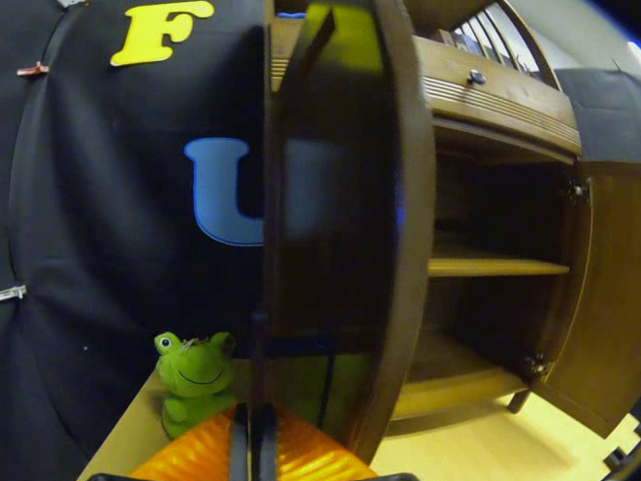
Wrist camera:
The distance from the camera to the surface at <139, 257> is 69.2 cm.
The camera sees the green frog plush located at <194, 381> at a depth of 42.0 cm.
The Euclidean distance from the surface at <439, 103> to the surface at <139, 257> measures 75.4 cm.
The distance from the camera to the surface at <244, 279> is 76.7 cm.
